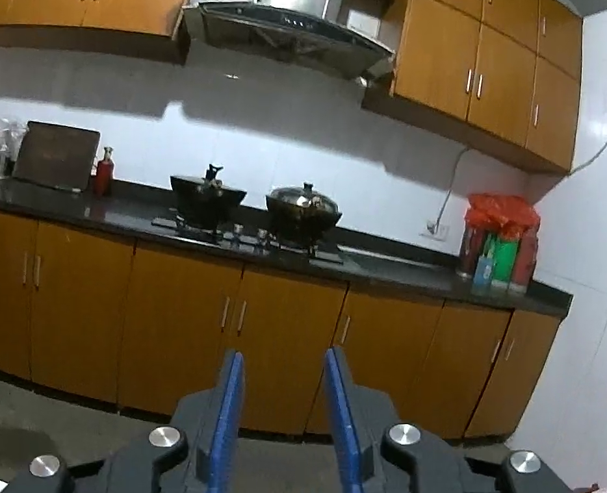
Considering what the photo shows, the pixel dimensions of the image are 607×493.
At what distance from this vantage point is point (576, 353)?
5.071 feet

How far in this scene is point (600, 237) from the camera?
1.55 metres

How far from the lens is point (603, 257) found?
1514 mm

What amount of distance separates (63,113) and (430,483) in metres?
2.10

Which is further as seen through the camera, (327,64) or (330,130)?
(330,130)

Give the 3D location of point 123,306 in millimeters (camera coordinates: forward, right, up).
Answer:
(1295, -630, -207)

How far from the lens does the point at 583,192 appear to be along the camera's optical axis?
1703 millimetres

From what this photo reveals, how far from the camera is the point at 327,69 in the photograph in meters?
1.81

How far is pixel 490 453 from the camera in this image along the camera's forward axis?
170.1 cm

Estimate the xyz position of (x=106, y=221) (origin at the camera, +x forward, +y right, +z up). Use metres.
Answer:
(1.260, -0.675, 0.091)

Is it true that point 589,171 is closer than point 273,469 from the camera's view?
No

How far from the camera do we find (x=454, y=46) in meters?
1.57

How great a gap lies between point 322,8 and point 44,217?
4.533ft

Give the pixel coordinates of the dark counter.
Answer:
(130, 212)

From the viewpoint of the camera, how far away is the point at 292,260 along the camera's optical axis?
1395mm

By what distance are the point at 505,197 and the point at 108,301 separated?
2039 millimetres

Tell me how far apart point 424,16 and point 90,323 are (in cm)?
186.4

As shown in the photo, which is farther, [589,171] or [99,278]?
[589,171]
